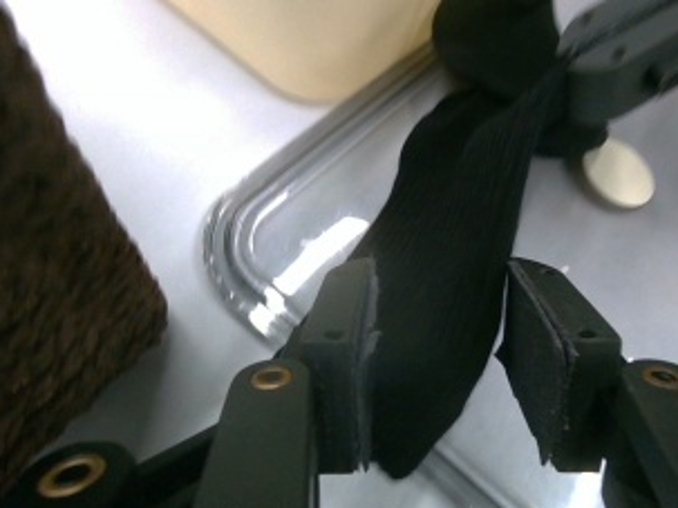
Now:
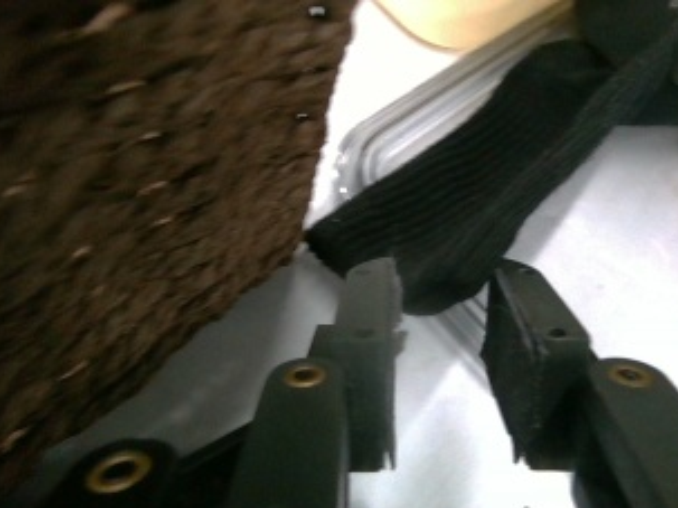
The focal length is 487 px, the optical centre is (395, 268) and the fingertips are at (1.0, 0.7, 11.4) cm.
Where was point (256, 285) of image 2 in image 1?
[124, 370]
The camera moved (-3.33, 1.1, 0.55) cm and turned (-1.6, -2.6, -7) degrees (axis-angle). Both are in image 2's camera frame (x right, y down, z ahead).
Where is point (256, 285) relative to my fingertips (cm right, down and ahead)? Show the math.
In image 1: (124, 370)
Lens distortion: small
Corrected for the turn = (124, 370) rotated by (1.6, 2.6, 7) degrees = (144, 322)
Parallax in x = 144 - 256 = -112 px
Pixels from centre = 144 - 395 = -251 px
Depth = (focal length * move right - pixels from centre * move ahead) / parallax = (487 * (-3.33) - (-251) * 0.55) / (-112) = (-1621.71 - (-138.05)) / (-112) = -1483.66 / (-112) = 13.2 cm
Right of the camera = (x - centre x) * depth / focal length = (256 - 395) * 13.2 / 487 = -3.8 cm
Down from the camera = (y - centre y) * depth / focal length = (285 - 268) * 13.2 / 487 = 0.5 cm
Offset = (right, down, depth) - fingertips = (-3.8, 0.5, 13.2) - (1.0, 0.7, 11.4) = (-4.8, -0.2, 1.8) cm
Between the fingers? no
